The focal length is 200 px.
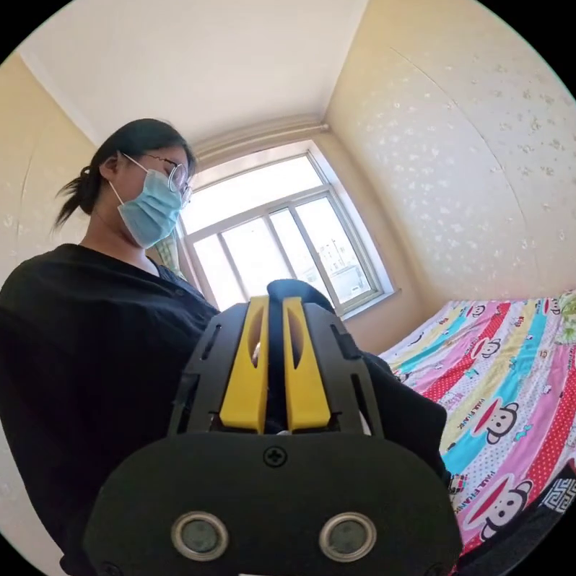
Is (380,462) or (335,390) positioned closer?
(380,462)

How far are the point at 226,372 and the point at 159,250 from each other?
1.68 metres

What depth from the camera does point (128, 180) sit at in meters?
0.21

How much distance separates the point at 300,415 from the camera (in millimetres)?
58

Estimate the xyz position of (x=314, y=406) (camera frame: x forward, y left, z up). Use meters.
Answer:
(0.061, -0.010, -0.040)

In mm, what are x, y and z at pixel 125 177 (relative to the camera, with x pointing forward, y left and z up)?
(211, 234, 169)

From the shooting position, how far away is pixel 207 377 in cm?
6.8

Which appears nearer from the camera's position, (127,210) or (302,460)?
(302,460)

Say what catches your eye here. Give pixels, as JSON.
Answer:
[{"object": "window", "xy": [274, 236]}, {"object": "dark patterned garment", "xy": [556, 496]}, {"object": "bed", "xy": [541, 394]}, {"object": "black pants", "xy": [404, 409]}]

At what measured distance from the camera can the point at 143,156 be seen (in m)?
0.22

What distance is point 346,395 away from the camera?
0.06 meters

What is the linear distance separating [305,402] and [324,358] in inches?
0.83

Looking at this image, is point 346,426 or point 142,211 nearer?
point 346,426

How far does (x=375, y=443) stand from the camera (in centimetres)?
4.4

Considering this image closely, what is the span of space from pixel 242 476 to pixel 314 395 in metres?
0.04

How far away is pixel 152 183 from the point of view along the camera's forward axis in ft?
0.77

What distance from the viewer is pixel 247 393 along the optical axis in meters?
0.06
